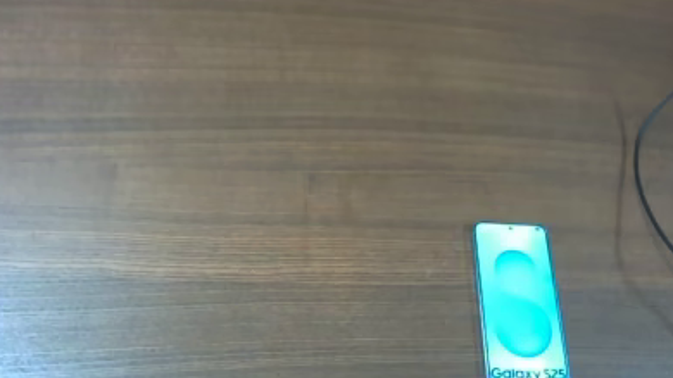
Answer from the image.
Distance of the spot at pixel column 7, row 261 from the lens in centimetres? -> Roughly 42.6 cm
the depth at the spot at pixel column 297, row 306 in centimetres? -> Roughly 44.4 cm
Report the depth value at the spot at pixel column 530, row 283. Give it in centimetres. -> Roughly 48.0 cm
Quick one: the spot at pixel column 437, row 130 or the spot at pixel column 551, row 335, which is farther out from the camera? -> The spot at pixel column 437, row 130
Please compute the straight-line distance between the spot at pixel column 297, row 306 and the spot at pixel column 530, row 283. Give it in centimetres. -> Roughly 20.3 cm
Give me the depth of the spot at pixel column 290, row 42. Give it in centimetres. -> Roughly 56.5 cm
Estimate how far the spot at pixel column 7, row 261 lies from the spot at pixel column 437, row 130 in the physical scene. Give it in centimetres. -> Roughly 38.6 cm
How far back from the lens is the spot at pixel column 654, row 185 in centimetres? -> Roughly 55.3 cm
